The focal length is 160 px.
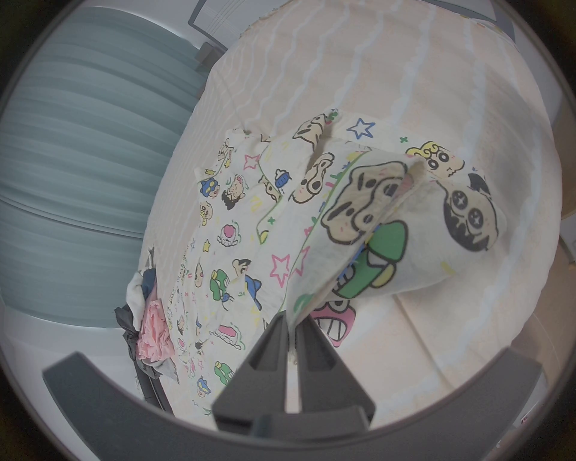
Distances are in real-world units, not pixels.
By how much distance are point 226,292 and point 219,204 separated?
142mm

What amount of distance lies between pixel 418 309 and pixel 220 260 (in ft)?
0.78

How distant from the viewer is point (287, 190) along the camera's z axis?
146 millimetres

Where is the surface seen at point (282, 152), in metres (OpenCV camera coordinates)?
(-0.006, -0.077, 0.145)

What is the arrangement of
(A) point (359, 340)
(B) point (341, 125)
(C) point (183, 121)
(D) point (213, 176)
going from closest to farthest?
(A) point (359, 340), (B) point (341, 125), (D) point (213, 176), (C) point (183, 121)

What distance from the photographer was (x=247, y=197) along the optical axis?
0.674ft

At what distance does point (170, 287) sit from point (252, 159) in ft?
1.49

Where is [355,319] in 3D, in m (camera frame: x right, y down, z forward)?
(0.052, 0.068, 0.103)

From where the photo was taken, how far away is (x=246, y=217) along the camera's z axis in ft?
0.65

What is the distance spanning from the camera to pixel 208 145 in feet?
1.25

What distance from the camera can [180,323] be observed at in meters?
0.30

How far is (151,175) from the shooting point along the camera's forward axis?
1016 millimetres

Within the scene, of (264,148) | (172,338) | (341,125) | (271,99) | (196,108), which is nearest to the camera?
(341,125)

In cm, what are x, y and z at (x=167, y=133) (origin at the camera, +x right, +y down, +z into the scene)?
(-98.9, -79.5, 94.0)

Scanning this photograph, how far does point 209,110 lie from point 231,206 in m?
0.54

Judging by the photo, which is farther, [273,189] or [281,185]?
[273,189]

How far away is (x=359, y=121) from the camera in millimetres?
127

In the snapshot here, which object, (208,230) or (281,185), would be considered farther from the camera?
(208,230)

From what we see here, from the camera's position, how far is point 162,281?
44.9 centimetres

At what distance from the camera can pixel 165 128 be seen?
908 mm

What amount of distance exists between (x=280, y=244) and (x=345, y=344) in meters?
0.10

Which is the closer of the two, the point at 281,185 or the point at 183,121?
the point at 281,185

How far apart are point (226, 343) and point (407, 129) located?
13.33 inches
